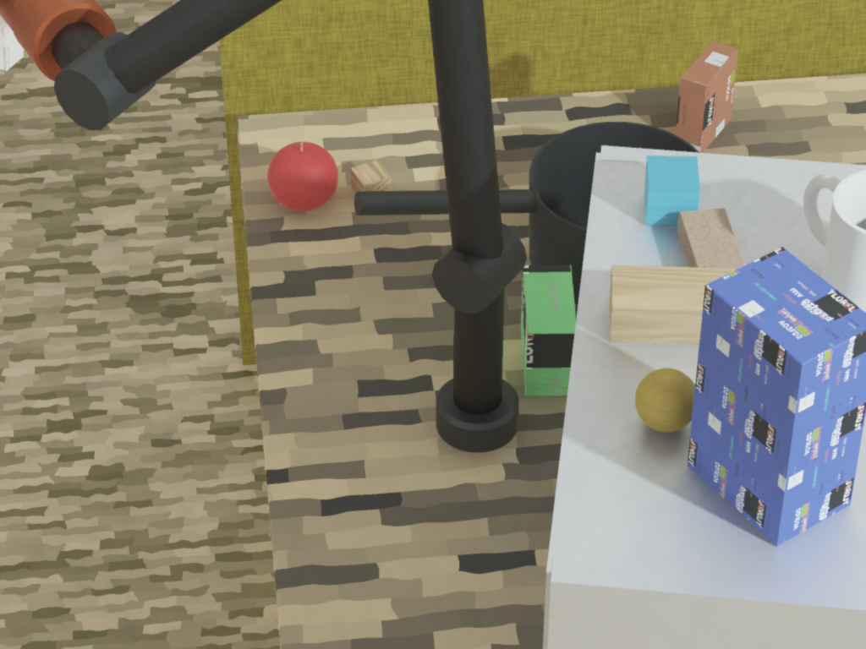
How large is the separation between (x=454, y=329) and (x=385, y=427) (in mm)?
135

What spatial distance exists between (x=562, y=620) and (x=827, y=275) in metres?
0.333

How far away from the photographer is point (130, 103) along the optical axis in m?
1.907

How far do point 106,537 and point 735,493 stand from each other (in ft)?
4.719

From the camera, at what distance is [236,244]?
2.964m

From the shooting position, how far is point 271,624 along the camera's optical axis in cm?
277.7

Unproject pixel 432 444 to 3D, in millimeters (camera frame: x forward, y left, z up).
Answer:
(2124, 0, -105)

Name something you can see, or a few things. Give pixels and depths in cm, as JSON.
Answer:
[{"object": "mug", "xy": [841, 232], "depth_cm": 166.8}, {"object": "box", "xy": [708, 239], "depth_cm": 174.9}]

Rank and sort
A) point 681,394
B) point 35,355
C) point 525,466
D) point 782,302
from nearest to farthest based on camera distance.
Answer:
point 782,302 → point 681,394 → point 525,466 → point 35,355

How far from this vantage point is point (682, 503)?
1.583 meters

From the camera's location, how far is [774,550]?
1.552 m

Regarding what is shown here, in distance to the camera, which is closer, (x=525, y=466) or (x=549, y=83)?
(x=525, y=466)

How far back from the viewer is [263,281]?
2285 mm

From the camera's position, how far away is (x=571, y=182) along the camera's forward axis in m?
2.342

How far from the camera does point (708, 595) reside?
1.523 meters

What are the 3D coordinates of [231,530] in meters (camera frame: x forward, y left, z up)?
(2.885, 0.240, -0.245)

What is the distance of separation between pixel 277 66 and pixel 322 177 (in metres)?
0.498

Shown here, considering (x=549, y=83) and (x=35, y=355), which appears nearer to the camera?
(x=549, y=83)
